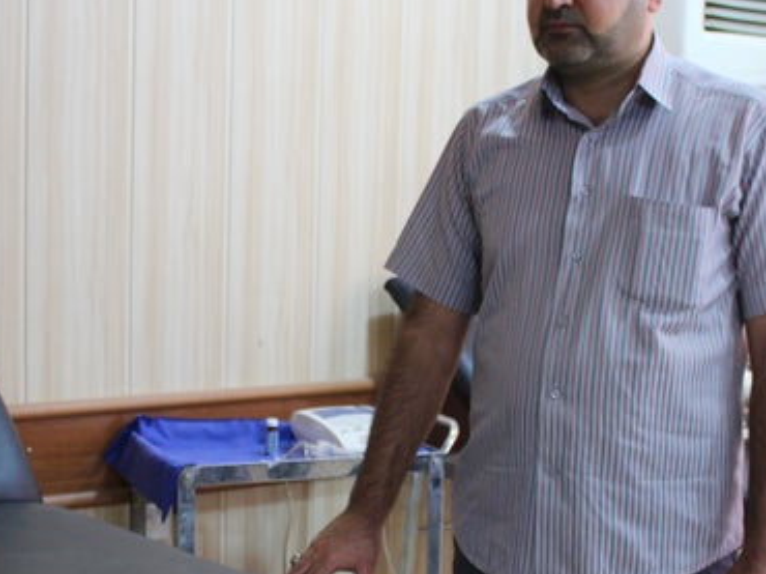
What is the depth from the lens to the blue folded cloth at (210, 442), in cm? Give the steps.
Edge pixels: (141, 498), (286, 422)
Actual span across the view ≈ 30.2 cm
Span in the image = √((286 - 141)² + (498 - 422)²) = 164 px
Focal length ≈ 1510 px
Distance = focal length × actual span / span in the image = 1510 × 30.2 / 164 = 278.1 cm
